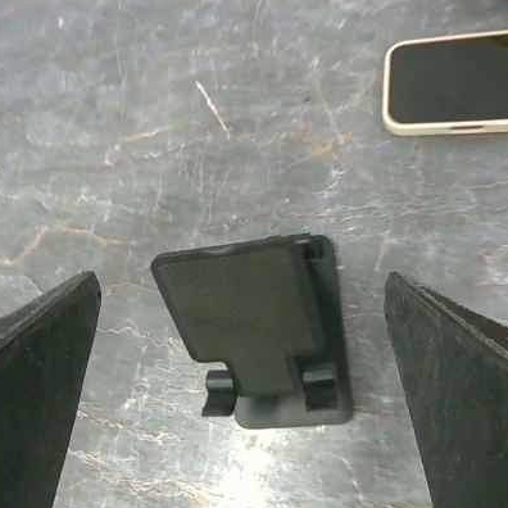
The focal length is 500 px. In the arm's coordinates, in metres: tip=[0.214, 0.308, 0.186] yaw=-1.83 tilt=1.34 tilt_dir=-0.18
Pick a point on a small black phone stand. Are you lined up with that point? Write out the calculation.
Small black phone stand: at (254, 307)
Where the gripper would land if lowered straight down: (316, 353)
Offset right in the image: about -0.021 m
Offset up in the image: about 0.016 m
Image right, in the arm's axes = (cos(yaw), sin(yaw)) = (cos(-1.83), sin(-1.83)) = (-0.256, -0.967)
Image up, in the arm's axes = (-sin(yaw), cos(yaw)) = (0.967, -0.256)
Move = offset right * image right + offset up * image up = -0.021 * (-0.256, -0.967) + 0.016 * (0.967, -0.256) = (0.021, 0.016) m
New position = tip + move = (0.214, 0.308) + (0.021, 0.016) = (0.235, 0.324) m
Length of the move = sqrt(0.021^2 + 0.016^2) = 0.026 m
Lined up (within 0.02 m)? 0.026 >= 0.02, so no
